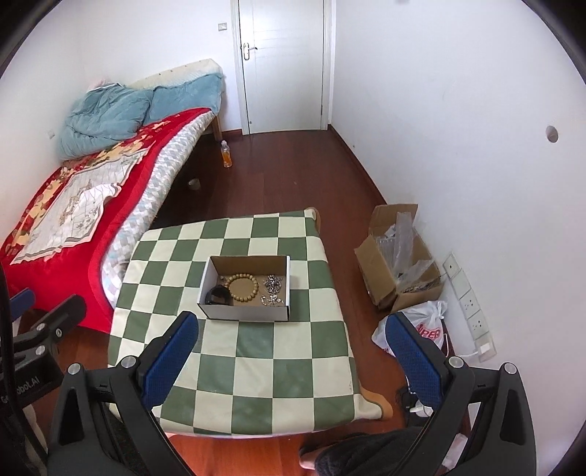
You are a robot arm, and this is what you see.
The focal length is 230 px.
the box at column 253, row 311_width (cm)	13.6
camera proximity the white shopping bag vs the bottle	white shopping bag
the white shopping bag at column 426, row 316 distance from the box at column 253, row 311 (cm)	61.2
